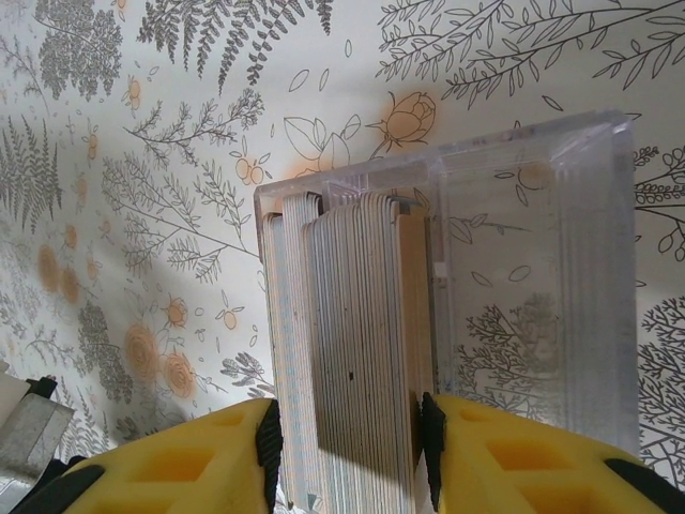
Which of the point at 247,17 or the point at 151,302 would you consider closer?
the point at 247,17

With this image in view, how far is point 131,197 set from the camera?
10.24 inches

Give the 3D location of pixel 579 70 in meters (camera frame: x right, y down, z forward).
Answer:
(0.066, -0.053, 0.117)

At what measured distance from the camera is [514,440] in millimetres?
70

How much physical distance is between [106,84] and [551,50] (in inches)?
10.27

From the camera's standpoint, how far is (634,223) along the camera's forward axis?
0.113 m

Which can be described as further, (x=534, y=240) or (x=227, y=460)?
(x=534, y=240)

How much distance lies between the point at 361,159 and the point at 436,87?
37 millimetres

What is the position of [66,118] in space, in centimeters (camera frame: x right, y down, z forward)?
(-20.3, -10.0, 30.0)

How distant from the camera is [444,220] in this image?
14.4 cm

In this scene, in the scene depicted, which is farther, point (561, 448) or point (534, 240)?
point (534, 240)

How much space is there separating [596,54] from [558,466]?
10.8 cm

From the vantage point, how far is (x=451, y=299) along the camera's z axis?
0.146 metres

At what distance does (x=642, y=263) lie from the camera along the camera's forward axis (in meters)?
0.113

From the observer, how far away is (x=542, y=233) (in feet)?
0.416

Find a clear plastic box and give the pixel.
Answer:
[535,268]

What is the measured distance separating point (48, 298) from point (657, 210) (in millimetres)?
418

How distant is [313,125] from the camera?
0.173m
